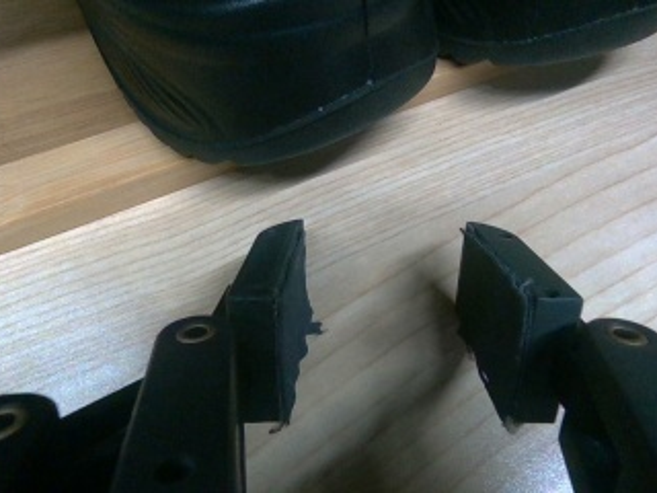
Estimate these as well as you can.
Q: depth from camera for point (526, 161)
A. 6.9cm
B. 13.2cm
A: B
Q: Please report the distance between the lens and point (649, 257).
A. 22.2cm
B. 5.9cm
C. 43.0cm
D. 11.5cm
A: D
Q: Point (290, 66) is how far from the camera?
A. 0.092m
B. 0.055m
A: A
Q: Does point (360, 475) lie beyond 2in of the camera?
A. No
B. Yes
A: B
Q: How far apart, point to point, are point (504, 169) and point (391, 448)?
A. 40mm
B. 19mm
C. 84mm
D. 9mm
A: C
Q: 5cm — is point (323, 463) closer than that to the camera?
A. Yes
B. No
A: B
